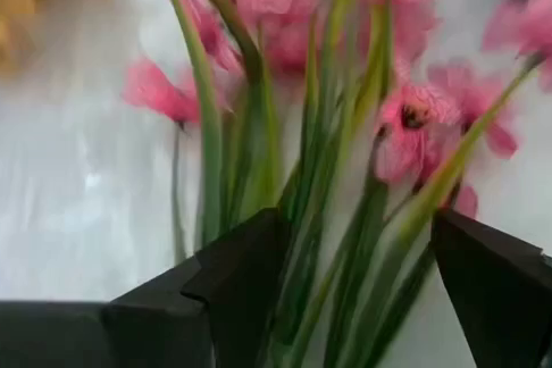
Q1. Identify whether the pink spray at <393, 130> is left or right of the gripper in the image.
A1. Right

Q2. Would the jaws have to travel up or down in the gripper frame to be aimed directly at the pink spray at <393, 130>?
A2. Up

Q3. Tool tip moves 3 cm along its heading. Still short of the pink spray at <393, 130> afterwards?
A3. No

